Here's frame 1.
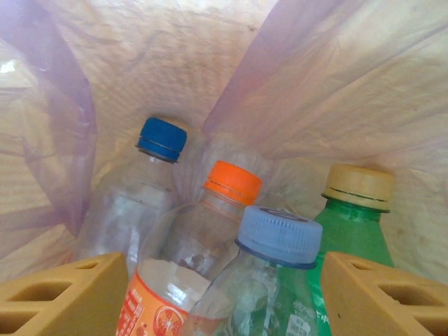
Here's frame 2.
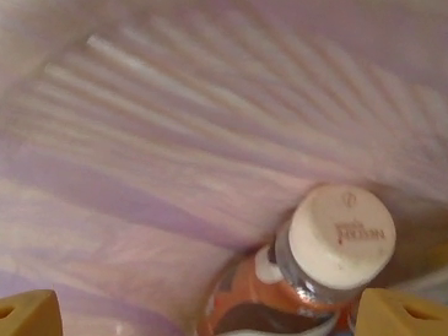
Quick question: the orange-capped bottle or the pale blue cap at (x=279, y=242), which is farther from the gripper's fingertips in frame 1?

the orange-capped bottle

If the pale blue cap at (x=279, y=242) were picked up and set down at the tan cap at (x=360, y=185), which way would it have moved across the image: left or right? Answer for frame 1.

right

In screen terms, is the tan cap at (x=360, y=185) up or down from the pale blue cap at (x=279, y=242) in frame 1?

up

